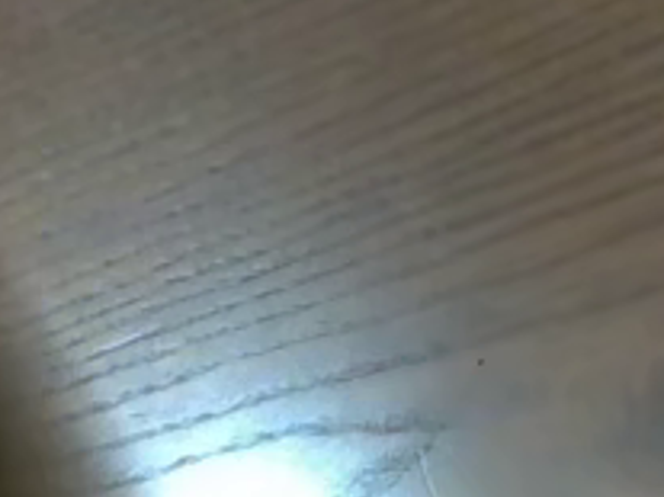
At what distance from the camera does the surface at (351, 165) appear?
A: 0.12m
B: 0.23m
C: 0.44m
B
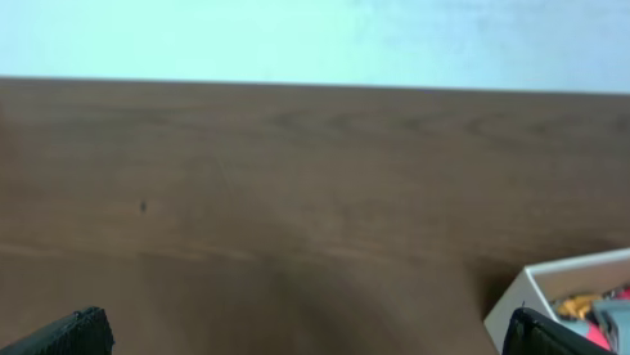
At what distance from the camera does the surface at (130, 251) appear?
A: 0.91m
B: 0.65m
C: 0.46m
C
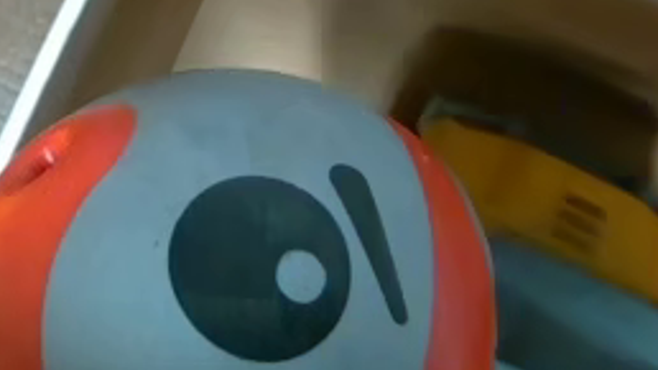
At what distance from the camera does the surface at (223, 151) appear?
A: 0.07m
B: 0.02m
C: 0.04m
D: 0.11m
A
